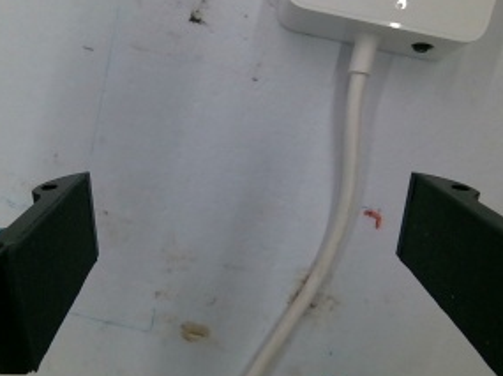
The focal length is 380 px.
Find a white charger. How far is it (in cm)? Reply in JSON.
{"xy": [427, 13], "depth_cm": 16.0}
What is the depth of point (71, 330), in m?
0.216
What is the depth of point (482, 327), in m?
0.076
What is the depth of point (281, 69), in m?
0.194
